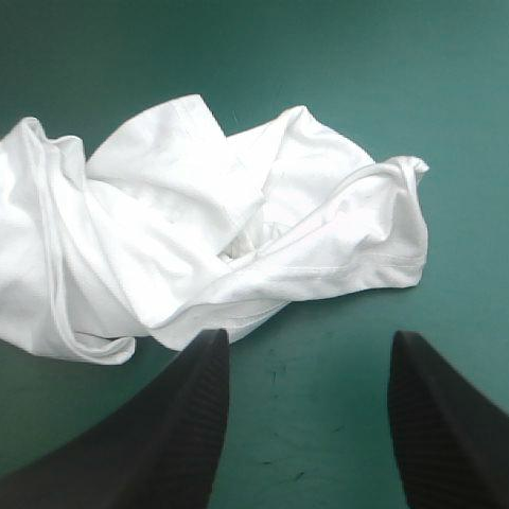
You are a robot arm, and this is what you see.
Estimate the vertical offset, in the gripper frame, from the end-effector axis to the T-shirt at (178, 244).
You'd move 1.3 inches down.

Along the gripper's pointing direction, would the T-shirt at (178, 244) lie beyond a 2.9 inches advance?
yep

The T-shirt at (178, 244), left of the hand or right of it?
I'd say left.

